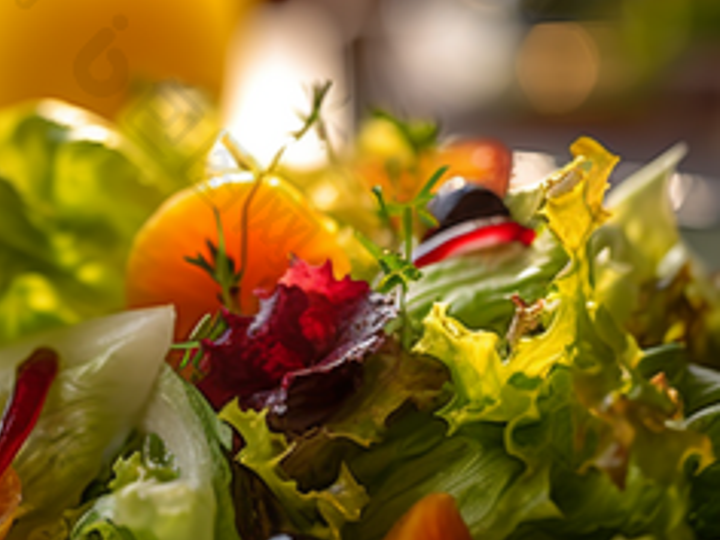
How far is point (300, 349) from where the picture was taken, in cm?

About 53.4 centimeters.

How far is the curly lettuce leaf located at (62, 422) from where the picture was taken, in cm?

About 55.9 centimeters.

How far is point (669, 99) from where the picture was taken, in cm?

About 95.3 centimeters.

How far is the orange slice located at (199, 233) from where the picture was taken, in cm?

About 58.1 centimeters.

